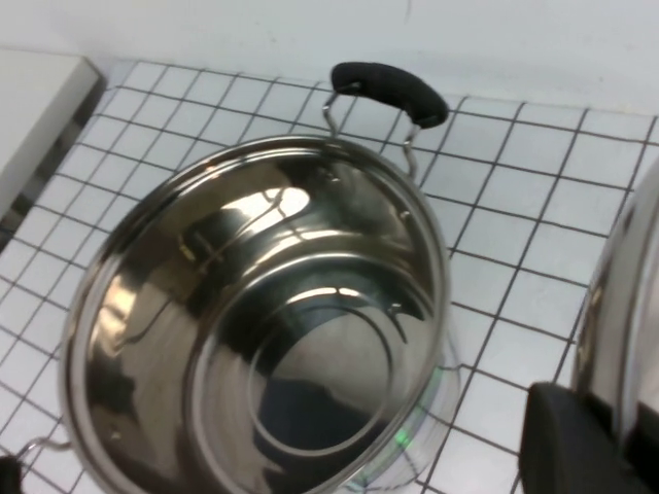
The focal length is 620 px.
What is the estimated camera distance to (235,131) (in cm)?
59.1

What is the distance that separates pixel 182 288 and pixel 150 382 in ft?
0.211

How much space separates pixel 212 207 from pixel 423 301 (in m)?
0.152

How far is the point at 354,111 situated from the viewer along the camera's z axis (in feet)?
1.827

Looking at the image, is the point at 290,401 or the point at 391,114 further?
the point at 391,114

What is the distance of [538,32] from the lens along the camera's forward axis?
0.430 meters

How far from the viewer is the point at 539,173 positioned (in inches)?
18.78

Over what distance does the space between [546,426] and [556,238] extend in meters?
0.371

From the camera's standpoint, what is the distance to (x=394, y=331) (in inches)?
16.97

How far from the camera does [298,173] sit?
1.313 feet

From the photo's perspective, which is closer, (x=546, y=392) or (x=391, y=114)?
(x=546, y=392)

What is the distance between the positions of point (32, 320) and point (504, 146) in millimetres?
429

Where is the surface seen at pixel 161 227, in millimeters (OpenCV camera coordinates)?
(-107, -21, 403)

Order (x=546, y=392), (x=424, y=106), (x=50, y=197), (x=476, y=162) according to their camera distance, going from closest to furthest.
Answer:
1. (x=546, y=392)
2. (x=424, y=106)
3. (x=476, y=162)
4. (x=50, y=197)

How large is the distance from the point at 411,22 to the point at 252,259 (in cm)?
21.8

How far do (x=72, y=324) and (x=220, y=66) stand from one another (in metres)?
0.359

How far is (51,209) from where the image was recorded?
61.6 cm

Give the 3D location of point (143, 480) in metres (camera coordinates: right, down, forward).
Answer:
(-0.100, 0.120, 0.344)

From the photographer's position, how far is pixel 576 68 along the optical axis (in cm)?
45.3

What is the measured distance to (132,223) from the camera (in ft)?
1.286

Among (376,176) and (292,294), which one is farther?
(292,294)

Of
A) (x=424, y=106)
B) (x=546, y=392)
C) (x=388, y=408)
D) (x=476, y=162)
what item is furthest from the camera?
(x=476, y=162)

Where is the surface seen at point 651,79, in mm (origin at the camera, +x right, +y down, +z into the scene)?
(225, -126, 438)
